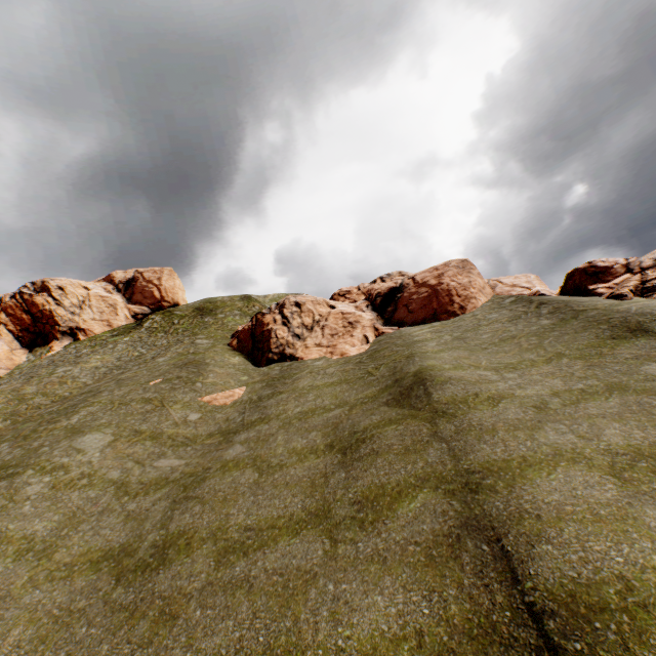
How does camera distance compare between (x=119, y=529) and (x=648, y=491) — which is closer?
(x=648, y=491)

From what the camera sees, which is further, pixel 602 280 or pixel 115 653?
pixel 602 280

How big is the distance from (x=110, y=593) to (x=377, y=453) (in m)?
7.74

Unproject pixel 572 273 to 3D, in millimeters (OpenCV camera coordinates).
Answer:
(18761, -4208, 25172)

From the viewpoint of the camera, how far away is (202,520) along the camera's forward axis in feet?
32.2

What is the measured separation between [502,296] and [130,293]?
5477cm

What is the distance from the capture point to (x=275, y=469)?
443 inches

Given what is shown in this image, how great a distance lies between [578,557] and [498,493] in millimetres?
1825

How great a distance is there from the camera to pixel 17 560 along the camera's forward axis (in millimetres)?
9938

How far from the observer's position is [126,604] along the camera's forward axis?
783 centimetres

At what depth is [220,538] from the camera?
885cm

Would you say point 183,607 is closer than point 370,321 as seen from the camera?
Yes

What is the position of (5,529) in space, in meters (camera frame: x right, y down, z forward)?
(-10.91, 6.82, 11.10)

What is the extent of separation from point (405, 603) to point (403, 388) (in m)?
7.99

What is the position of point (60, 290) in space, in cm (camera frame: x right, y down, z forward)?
(-3920, -549, 4816)

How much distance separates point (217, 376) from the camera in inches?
961

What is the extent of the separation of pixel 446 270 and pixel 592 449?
21.8 meters

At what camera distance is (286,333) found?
28.8 meters

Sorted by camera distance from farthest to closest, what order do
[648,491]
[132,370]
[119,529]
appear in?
[132,370] → [119,529] → [648,491]

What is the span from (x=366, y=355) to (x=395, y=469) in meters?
12.8

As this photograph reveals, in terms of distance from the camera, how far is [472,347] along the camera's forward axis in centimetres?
1653

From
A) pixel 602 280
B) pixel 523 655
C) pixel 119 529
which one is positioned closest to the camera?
pixel 523 655

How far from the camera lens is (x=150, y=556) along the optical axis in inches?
358
